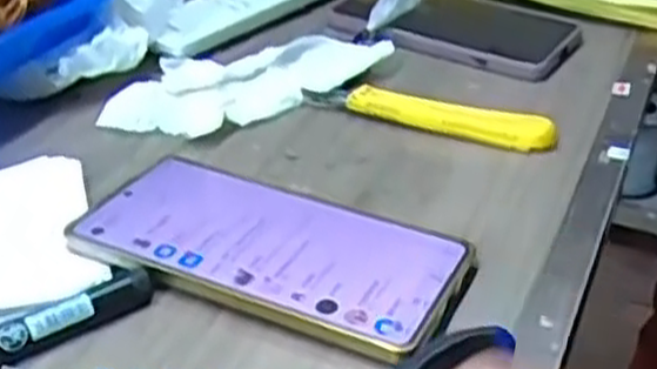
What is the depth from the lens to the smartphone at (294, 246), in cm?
39.9
